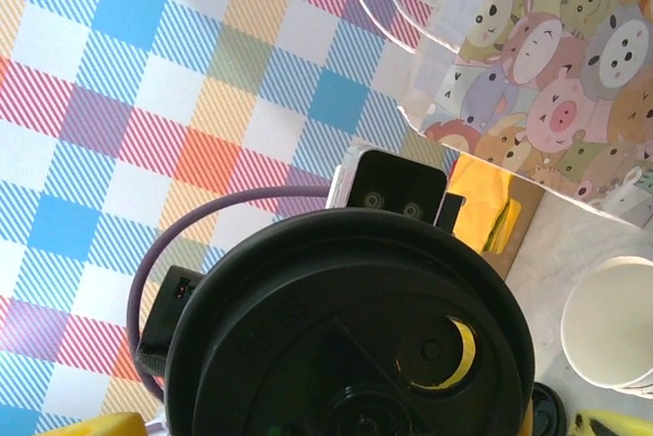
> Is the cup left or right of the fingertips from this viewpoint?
Right.
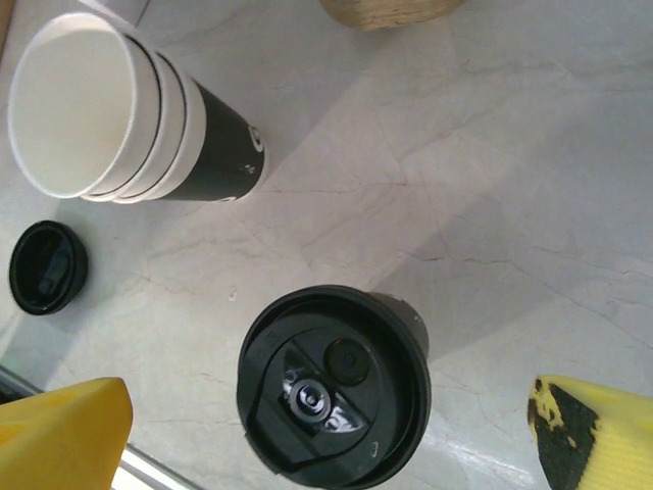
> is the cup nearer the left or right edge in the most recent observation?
Left.
